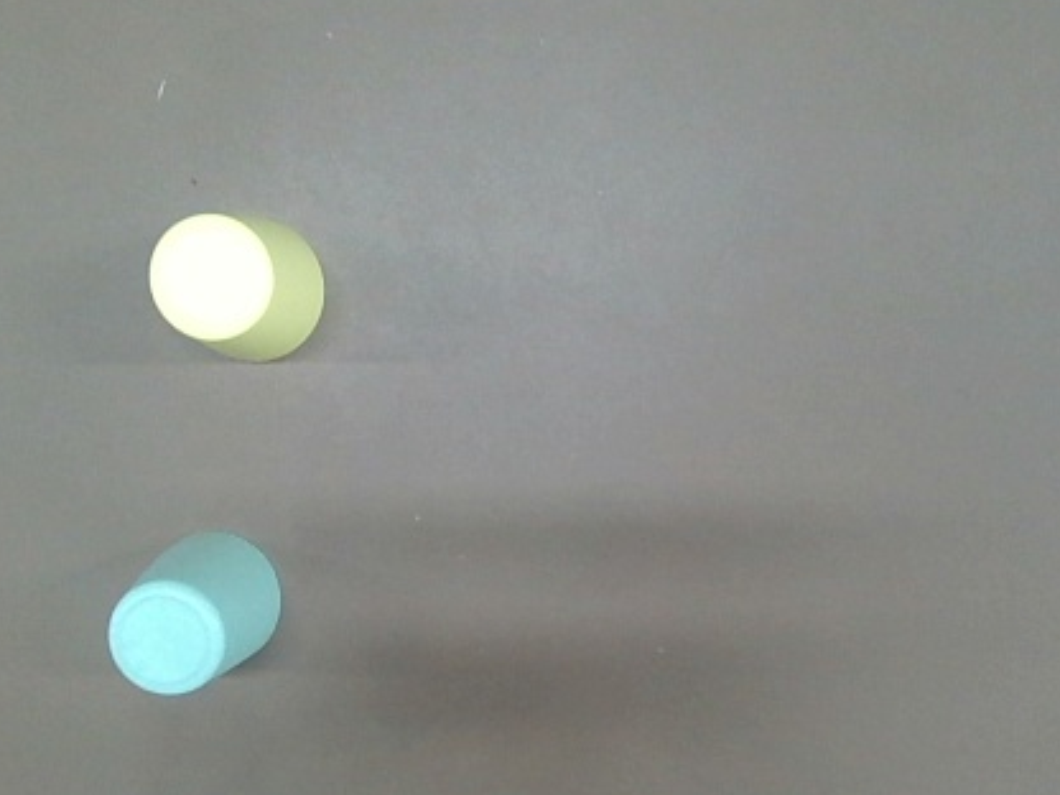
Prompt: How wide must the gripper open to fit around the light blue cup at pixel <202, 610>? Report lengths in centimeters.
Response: About 6.7 cm.

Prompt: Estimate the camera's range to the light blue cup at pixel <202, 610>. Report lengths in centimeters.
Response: Approximately 46.8 cm.

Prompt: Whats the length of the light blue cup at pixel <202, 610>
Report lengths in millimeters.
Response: Roughly 97 mm at its longest.

